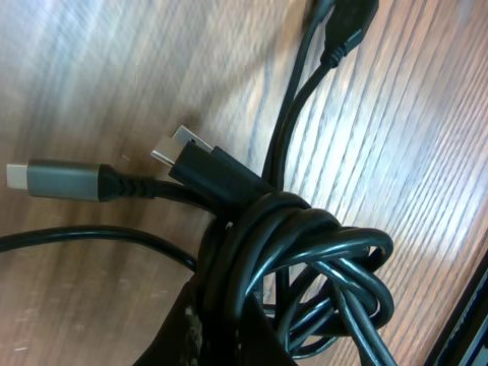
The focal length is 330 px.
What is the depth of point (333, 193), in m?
0.188
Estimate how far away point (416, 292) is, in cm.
22.7
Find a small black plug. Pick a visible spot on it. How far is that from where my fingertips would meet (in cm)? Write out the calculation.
Where the fingertips would meet: at (221, 300), depth ≈ 9.5 cm
Small black plug: at (344, 21), depth ≈ 15.3 cm
Ahead = object depth − fingertip depth = 15.3 − 9.5 = 5.8 cm
Right of the fingertips ≈ 5.6 cm
Down from the fingertips ≈ -10.9 cm
Straight-line distance = √(ahead² + right² + down²) = √(5.8² + 5.6² + (-10.9)²) = 13.6 cm
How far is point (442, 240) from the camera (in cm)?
22.0
